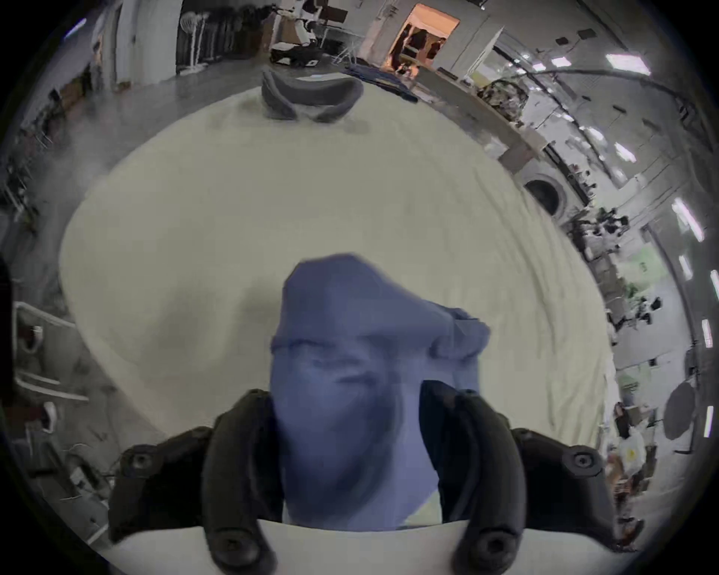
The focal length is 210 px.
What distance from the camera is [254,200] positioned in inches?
7.90

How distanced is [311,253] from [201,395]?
0.530 feet

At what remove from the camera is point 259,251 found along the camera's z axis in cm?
18.4

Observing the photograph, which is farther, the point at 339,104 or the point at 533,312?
the point at 533,312

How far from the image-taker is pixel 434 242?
0.28 metres

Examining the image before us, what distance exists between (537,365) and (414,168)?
1.446 feet

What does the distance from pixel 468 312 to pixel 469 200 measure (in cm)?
25.0

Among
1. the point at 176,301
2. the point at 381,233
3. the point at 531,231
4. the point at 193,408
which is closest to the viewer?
the point at 193,408

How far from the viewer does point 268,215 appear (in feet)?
0.66

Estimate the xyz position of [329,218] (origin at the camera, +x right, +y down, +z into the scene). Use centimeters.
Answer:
(-3.4, -7.8, 22.8)

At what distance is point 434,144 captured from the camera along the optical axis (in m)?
0.43

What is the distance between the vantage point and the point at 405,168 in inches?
12.87

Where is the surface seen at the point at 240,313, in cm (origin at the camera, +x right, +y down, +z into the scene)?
(-9.9, 2.1, 15.9)

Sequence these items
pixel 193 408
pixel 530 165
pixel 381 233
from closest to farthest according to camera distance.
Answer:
pixel 193 408
pixel 381 233
pixel 530 165

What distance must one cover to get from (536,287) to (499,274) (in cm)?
16.2

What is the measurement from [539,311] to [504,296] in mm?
151

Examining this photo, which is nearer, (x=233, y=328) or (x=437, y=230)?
(x=233, y=328)

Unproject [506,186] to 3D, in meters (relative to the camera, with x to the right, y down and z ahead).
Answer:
(0.505, -0.351, 0.567)

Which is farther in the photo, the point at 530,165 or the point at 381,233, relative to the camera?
the point at 530,165

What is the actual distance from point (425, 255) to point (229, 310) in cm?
22.9

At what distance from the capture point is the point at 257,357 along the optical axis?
15.2 cm

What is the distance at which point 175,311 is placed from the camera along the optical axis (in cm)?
13.5

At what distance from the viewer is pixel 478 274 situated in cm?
30.0
